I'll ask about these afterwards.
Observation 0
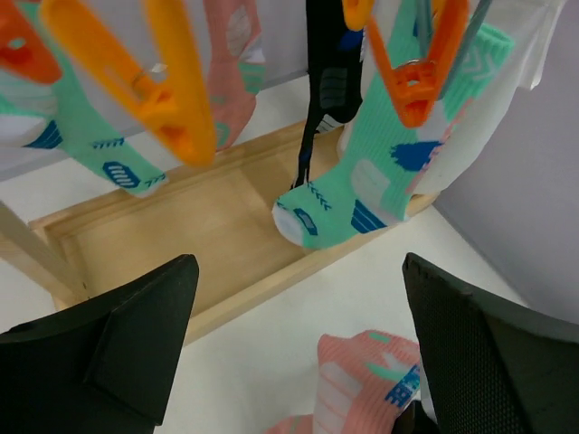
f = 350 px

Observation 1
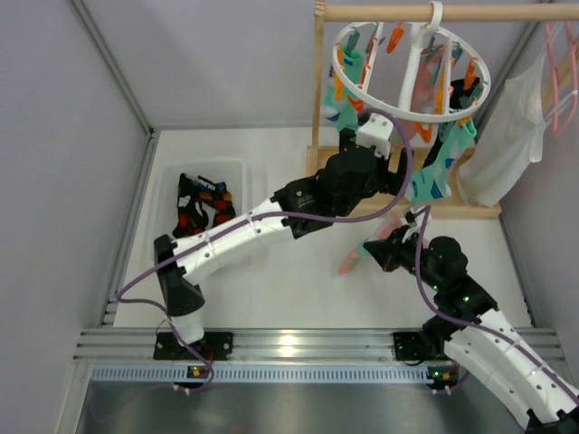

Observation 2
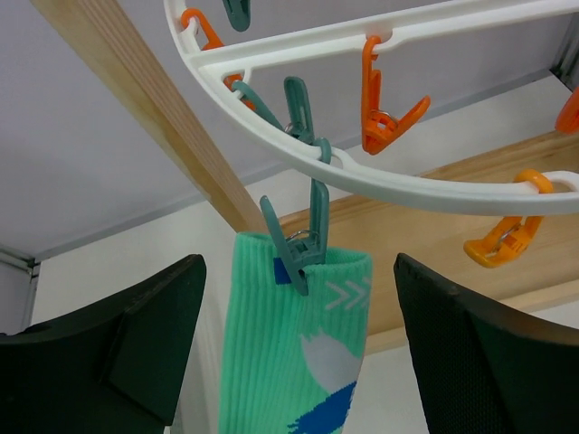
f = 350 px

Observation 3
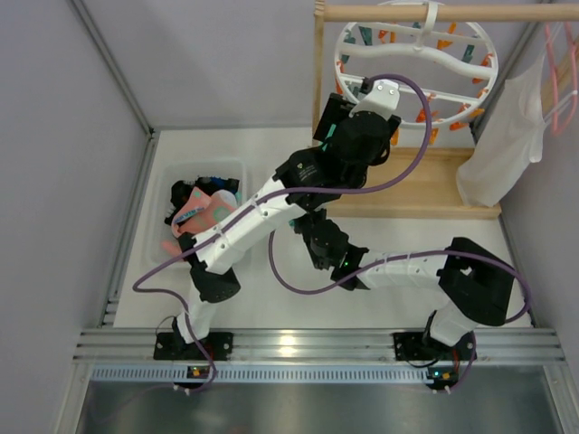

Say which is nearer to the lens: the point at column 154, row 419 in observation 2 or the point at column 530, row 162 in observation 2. Pretty sure it's the point at column 154, row 419 in observation 2.
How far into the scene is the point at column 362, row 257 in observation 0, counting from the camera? Approximately 22.2 inches.
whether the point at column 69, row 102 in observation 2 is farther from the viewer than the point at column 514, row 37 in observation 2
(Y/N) N.
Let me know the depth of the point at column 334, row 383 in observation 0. It's about 10.5 inches away.
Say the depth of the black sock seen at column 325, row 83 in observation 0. I'd estimate 13.1 inches.
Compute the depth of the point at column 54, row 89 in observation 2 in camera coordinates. About 19.5 inches from the camera.
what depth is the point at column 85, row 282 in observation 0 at Roughly 18.8 inches from the viewpoint.
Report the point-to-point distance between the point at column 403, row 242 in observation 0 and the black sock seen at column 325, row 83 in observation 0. I get 13.5 inches.
